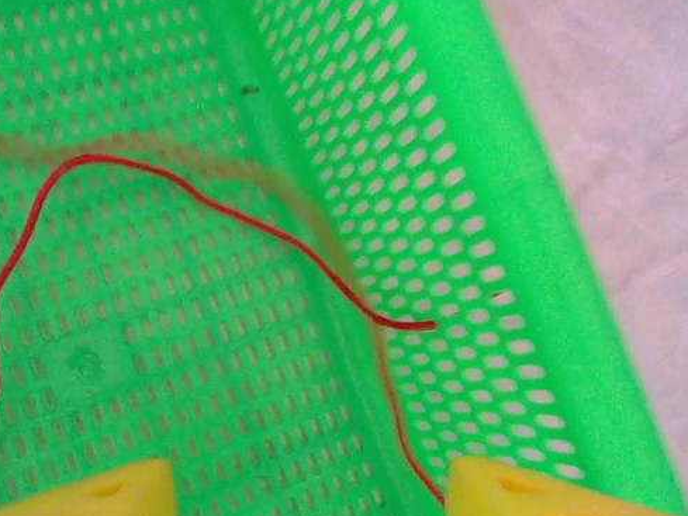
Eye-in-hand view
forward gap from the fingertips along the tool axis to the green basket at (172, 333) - 10.6 centimetres.
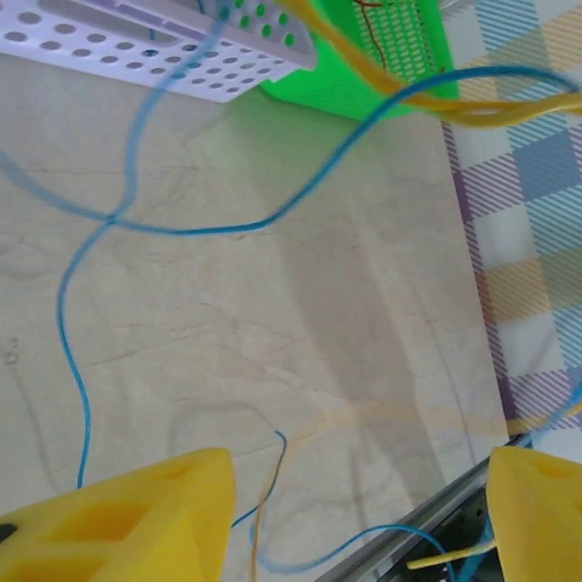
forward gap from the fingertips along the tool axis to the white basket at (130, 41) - 20.2 centimetres.
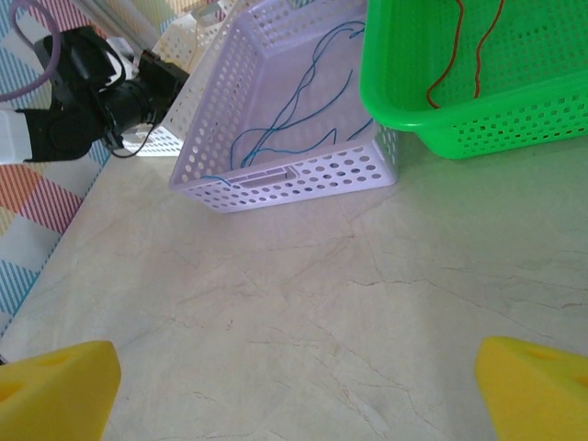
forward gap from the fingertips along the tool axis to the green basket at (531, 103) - 16.8 centimetres.
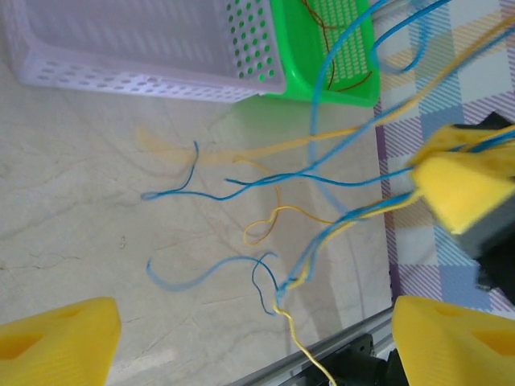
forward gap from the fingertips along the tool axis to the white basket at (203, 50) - 35.5 centimetres.
